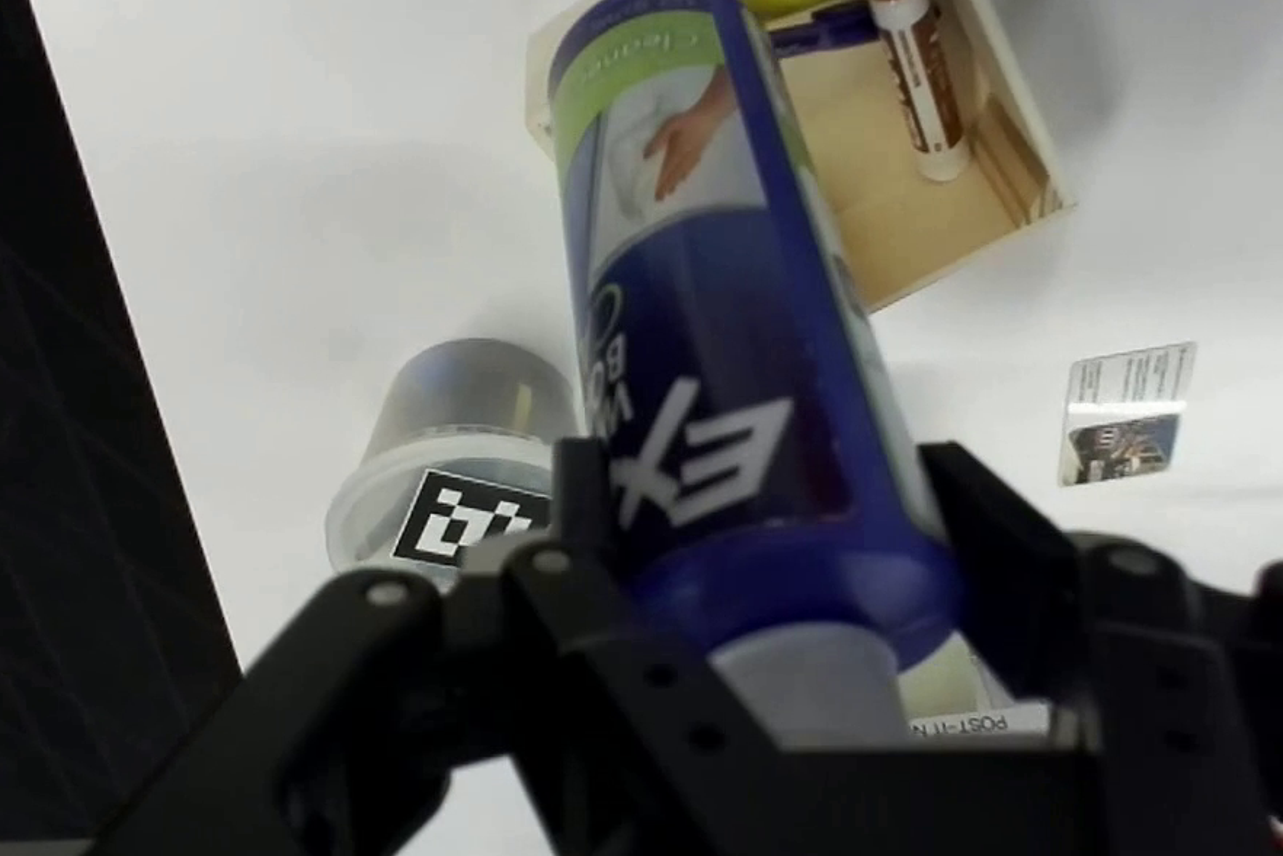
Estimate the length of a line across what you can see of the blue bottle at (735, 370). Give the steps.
Physical span ≈ 4.4 cm
Edge pixels: (591, 421), (867, 324)
Apparent span = sqrt((867 - 591)^2 + (421 - 324)^2) = 293 px
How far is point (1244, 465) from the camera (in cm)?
51.9
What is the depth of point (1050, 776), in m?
0.092
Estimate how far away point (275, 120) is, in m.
0.388
